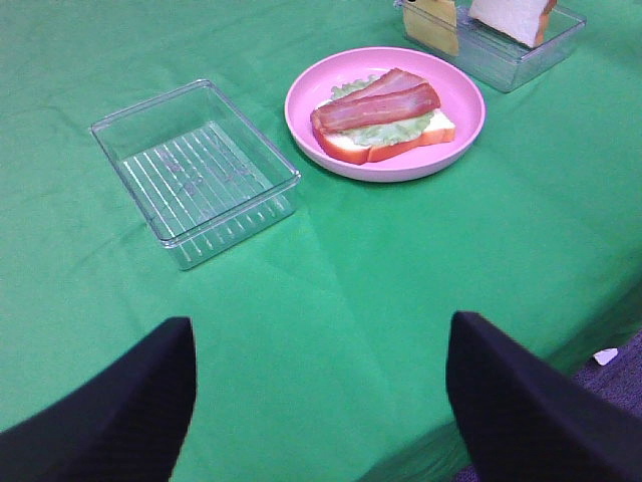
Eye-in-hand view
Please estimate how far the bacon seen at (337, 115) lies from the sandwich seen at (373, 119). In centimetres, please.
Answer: Around 3.8 cm, point to point.
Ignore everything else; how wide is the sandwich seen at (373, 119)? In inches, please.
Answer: Around 5.4 in across.
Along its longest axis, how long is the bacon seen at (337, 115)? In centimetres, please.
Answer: I make the bacon seen at (337, 115) about 13.5 cm.
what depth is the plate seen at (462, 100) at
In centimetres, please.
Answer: The plate seen at (462, 100) sits about 54.6 cm away.
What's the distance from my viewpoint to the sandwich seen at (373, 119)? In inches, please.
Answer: Roughly 20.1 in from the viewpoint.
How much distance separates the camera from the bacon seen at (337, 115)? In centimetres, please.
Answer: Roughly 51.6 cm.
